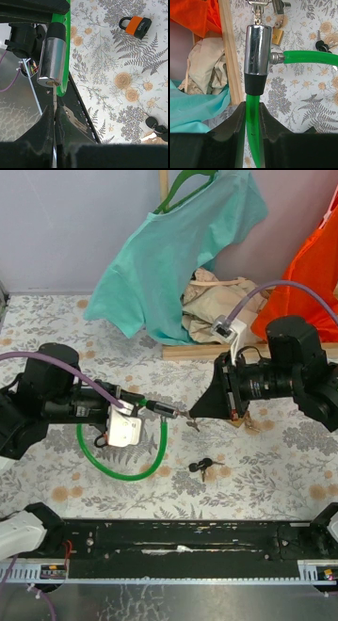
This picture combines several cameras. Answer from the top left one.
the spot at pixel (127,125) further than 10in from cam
yes
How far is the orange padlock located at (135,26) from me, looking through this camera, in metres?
0.453m
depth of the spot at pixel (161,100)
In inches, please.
16.6in
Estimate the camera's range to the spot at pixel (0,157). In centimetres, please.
3.0cm
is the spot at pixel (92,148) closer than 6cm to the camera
yes
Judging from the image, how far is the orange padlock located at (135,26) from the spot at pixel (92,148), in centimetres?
45.8cm
